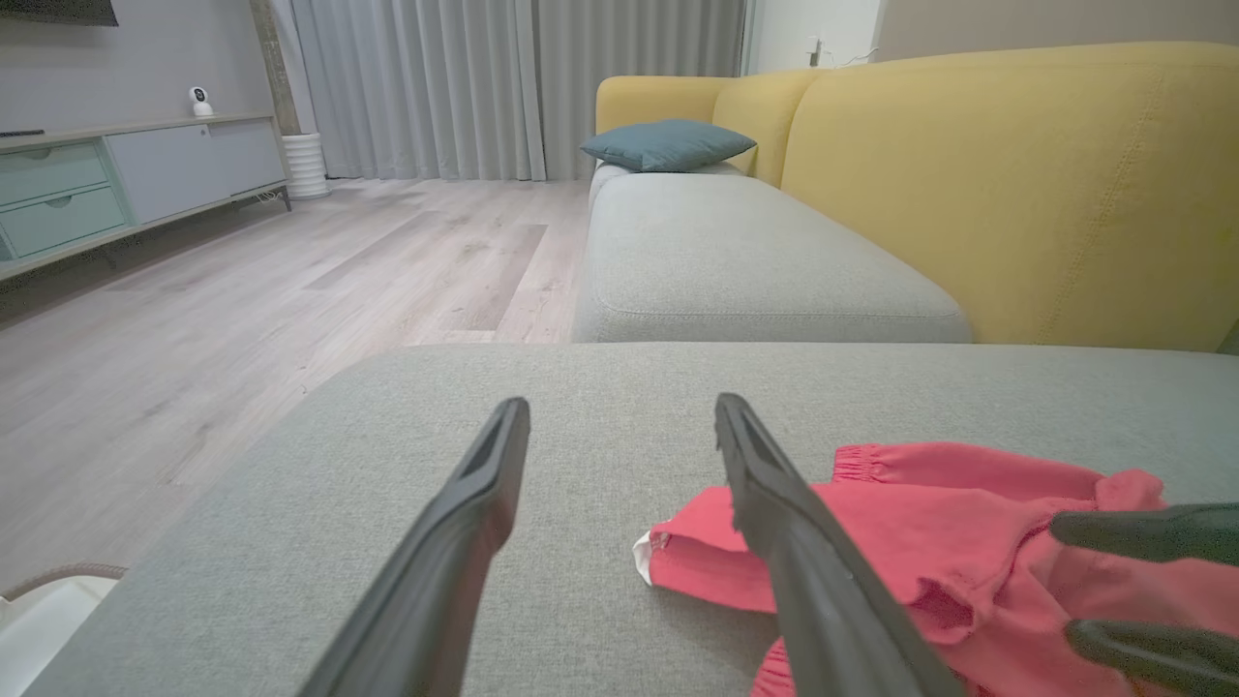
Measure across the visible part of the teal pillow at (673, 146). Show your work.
Physical size ≈ 65.0 cm
Opposite edges: (581, 146), (755, 146)
Size in pixels = 755 - 581 = 174 px
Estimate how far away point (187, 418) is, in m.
0.95
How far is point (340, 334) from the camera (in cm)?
128.9
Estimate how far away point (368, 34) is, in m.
3.09
